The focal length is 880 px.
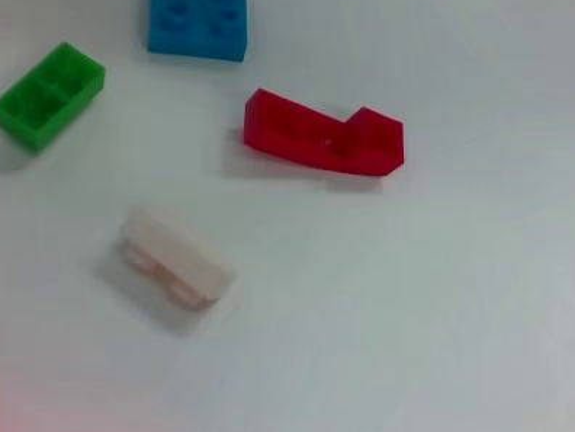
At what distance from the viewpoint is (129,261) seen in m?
0.242

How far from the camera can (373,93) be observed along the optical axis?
295 millimetres

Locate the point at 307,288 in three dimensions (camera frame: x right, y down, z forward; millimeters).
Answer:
(6, 21, 253)

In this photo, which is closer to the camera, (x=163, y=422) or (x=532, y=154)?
(x=163, y=422)

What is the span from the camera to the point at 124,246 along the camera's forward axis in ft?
0.806

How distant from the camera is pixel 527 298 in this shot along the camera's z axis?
0.269 m

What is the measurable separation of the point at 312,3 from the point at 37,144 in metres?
0.113

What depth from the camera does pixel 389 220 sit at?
27.1cm

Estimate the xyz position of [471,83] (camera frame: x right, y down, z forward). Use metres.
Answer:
(0.062, -0.045, 0.308)

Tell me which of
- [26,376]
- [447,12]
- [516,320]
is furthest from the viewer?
[447,12]

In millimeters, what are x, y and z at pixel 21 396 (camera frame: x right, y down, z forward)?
(-67, 45, 218)

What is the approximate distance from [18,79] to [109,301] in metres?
0.078

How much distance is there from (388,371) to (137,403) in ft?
0.230

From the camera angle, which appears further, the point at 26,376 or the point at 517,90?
the point at 517,90

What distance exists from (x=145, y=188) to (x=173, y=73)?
0.044 m

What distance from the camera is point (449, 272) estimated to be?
267mm

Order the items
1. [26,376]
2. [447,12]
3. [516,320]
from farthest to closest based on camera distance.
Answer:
1. [447,12]
2. [516,320]
3. [26,376]

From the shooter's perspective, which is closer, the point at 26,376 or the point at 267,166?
the point at 26,376

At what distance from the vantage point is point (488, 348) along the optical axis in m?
0.257

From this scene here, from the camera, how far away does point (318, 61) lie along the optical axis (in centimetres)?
29.7

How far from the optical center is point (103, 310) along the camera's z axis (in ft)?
0.769

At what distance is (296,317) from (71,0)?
12.7 centimetres

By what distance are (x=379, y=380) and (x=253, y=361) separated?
0.036m
